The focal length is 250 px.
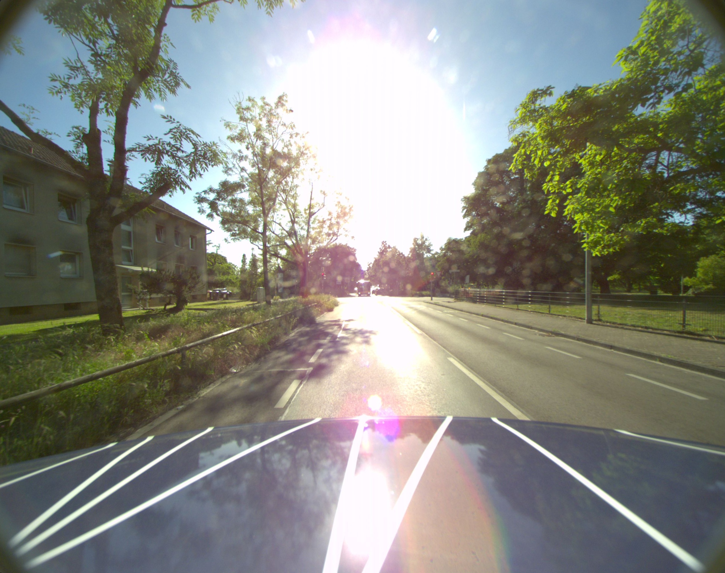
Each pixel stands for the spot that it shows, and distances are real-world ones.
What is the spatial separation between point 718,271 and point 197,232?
133 feet

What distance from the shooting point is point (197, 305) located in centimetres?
2081

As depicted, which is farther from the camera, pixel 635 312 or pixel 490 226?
pixel 490 226

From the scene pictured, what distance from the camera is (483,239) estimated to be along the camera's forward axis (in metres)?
23.5

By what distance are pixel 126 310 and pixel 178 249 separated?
6.81 metres

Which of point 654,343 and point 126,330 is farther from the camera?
point 654,343

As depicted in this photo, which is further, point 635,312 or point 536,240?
point 536,240

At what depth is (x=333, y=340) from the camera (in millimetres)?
8100

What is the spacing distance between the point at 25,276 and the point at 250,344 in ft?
43.1

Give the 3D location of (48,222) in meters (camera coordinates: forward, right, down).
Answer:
(11.79, -14.62, -3.11)

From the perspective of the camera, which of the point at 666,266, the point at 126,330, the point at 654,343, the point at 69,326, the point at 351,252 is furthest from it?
the point at 351,252

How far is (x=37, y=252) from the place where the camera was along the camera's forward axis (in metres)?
11.4

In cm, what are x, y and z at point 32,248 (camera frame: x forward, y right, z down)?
(1123, -1460, -179)

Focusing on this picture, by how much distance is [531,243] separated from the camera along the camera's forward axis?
66.2 feet

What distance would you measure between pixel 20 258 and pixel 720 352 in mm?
23825

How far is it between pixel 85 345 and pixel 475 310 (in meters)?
17.2

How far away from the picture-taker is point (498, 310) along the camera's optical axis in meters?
16.1

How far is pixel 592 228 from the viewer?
7358 millimetres

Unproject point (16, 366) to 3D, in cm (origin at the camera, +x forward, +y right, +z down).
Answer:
(425, -580, 129)

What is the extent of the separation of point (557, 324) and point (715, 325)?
3.89 m

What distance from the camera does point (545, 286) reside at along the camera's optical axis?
16358mm

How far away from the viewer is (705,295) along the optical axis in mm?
18169

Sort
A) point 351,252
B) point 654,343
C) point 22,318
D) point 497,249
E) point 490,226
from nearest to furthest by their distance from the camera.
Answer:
point 654,343 < point 22,318 < point 497,249 < point 490,226 < point 351,252
